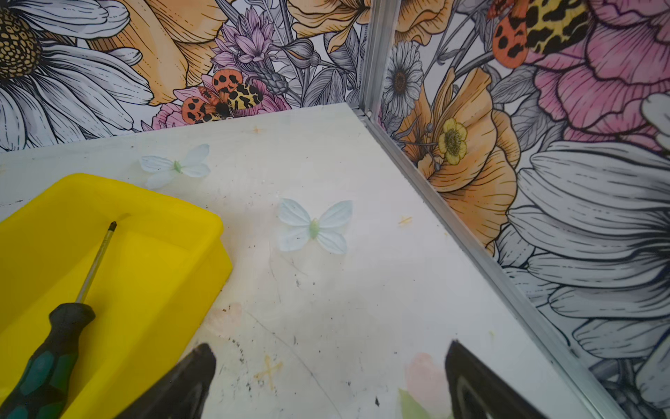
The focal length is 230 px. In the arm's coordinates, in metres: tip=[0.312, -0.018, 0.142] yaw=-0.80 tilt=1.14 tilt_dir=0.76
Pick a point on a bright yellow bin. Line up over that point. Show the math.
Bright yellow bin: at (166, 266)
Where the gripper would land: (325, 387)
Gap right in the image ≈ -0.174 m
Gap up in the image ≈ 0.104 m
Image right, in the arm's axes = (cos(yaw), sin(yaw)) = (cos(-0.80), sin(-0.80)) = (0.697, -0.717)
Image up, in the arm's axes = (-sin(yaw), cos(yaw)) = (0.717, 0.697)
Move = gap right * image right + gap up * image up = -0.174 * (0.697, -0.717) + 0.104 * (0.717, 0.697) = (-0.047, 0.197) m
Goal = tip + move = (0.312, -0.018) + (-0.047, 0.197) = (0.265, 0.179) m
Length of the move = sqrt((-0.047)^2 + 0.197^2) = 0.203 m
Lined up to begin with (within 0.02 m)? 0.203 >= 0.02, so no
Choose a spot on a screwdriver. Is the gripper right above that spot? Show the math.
Screwdriver: at (54, 352)
Where the gripper would land: (325, 387)
Gap right in the image ≈ -0.216 m
Gap up in the image ≈ 0.020 m
Image right, in the arm's axes = (cos(yaw), sin(yaw)) = (cos(-0.80), sin(-0.80)) = (0.697, -0.717)
Image up, in the arm's axes = (-sin(yaw), cos(yaw)) = (0.717, 0.697)
Move = gap right * image right + gap up * image up = -0.216 * (0.697, -0.717) + 0.020 * (0.717, 0.697) = (-0.136, 0.169) m
Goal = tip + move = (0.312, -0.018) + (-0.136, 0.169) = (0.176, 0.151) m
Length of the move = sqrt((-0.136)^2 + 0.169^2) = 0.217 m
Lined up (within 0.02 m)? 0.217 >= 0.02, so no
